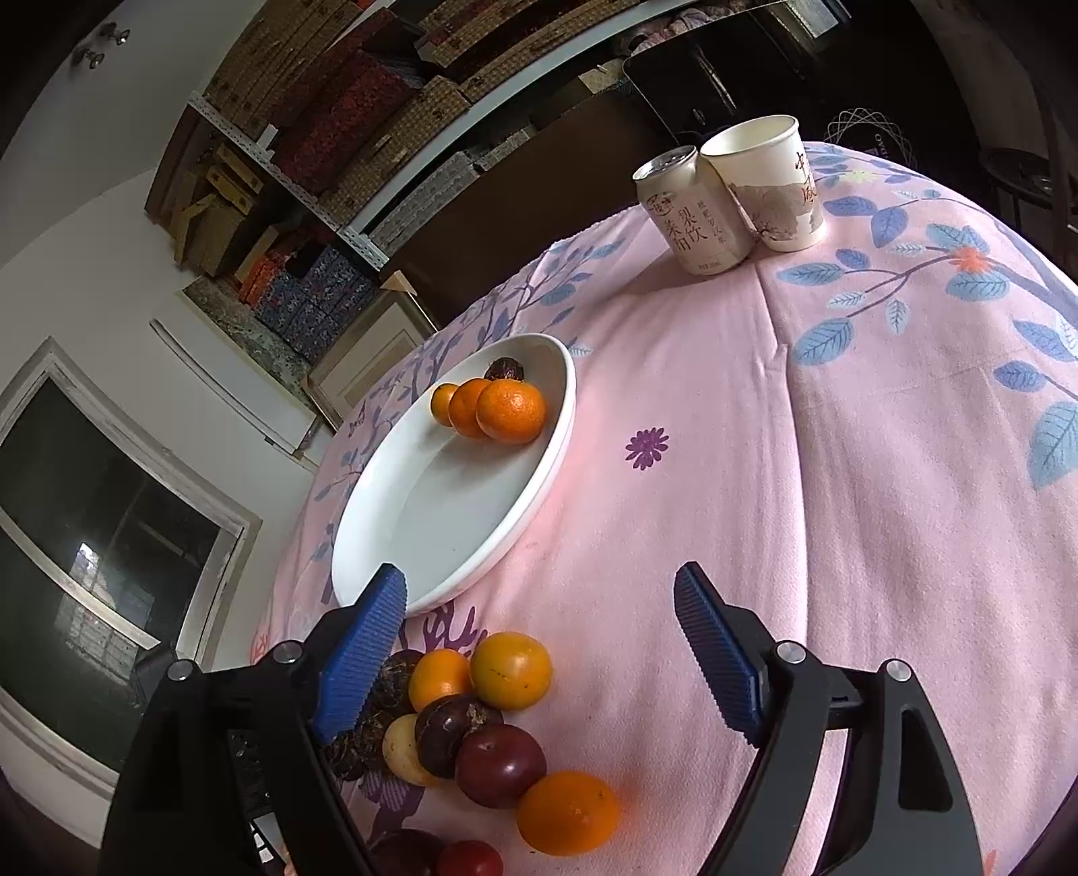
Would the orange at (511, 409) go between two walls 3.4 inches apart?
Options: Yes | No
Answer:
Yes
Give me the range from the camera to the drink can.
Options: 8.7 inches | 17.8 inches
Answer:
8.7 inches
